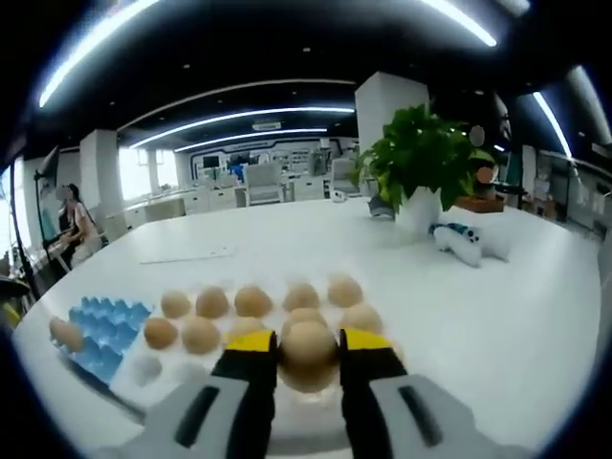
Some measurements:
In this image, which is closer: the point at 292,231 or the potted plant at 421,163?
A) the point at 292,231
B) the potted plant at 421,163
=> B)
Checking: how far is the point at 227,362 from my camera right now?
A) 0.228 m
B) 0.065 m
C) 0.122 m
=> B)
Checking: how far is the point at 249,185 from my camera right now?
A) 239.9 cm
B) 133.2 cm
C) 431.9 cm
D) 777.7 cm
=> A)
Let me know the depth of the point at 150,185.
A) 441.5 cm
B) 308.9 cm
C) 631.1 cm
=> A)
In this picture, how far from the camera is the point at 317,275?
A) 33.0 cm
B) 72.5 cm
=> A)
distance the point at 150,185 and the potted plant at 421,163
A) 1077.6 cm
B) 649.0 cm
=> B)
